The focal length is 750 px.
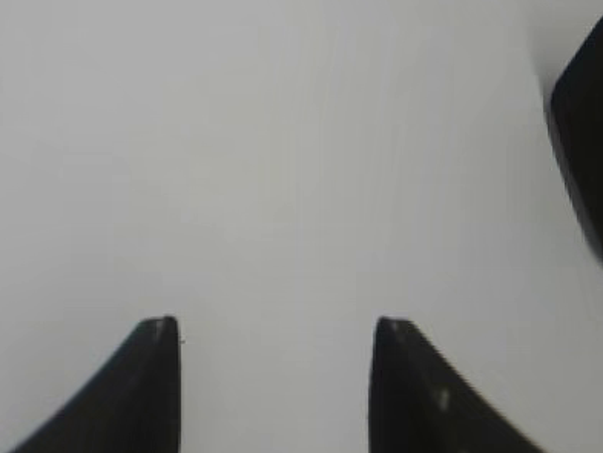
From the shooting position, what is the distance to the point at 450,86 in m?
0.548

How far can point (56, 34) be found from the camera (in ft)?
1.685

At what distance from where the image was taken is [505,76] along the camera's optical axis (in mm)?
566

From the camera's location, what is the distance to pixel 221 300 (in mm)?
408

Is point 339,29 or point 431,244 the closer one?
point 431,244

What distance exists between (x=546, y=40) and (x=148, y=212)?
0.356 metres

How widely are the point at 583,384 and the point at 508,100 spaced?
0.219 metres

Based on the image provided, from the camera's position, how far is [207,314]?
1.316 ft

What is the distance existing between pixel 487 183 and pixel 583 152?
0.215 feet

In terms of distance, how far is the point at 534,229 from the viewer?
477mm

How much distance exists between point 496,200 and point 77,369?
27.4 centimetres

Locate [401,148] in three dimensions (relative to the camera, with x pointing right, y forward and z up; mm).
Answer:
(66, 502, 52)

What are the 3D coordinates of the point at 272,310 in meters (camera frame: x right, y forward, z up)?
(-0.016, 0.409, -0.045)

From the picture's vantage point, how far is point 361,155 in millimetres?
491

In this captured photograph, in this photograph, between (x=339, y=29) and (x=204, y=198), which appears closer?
(x=204, y=198)

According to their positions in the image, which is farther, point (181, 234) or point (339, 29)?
point (339, 29)

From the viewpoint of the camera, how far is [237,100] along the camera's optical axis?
1.651 ft

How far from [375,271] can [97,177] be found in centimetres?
17.3

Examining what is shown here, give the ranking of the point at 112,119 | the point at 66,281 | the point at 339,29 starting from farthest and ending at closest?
the point at 339,29, the point at 112,119, the point at 66,281

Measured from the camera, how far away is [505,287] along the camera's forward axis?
0.445m

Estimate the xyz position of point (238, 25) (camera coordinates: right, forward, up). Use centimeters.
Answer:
(-4.7, 55.4, 15.0)

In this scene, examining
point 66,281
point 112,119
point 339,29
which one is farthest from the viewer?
point 339,29

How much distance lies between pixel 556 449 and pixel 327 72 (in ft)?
0.930
